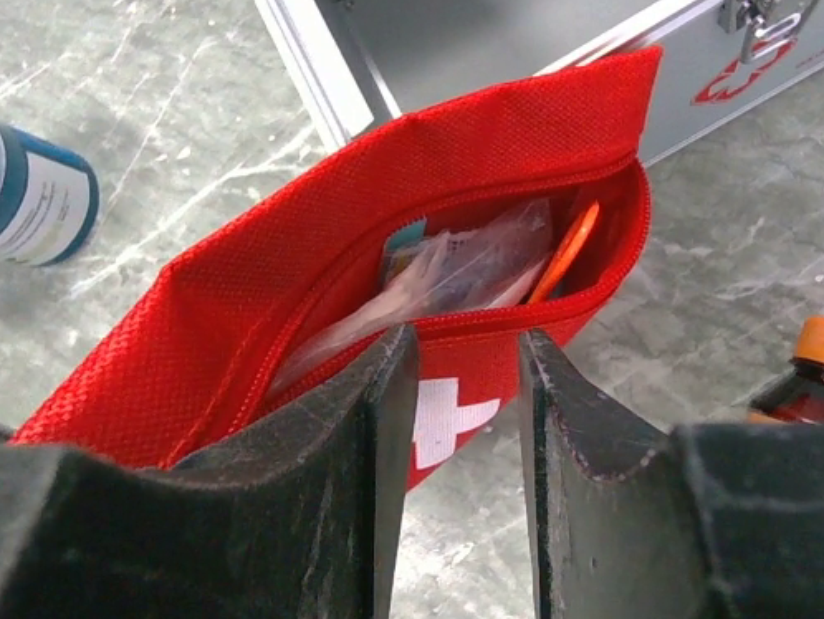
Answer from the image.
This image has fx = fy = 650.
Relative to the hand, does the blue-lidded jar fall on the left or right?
left
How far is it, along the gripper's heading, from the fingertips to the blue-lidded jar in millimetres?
129
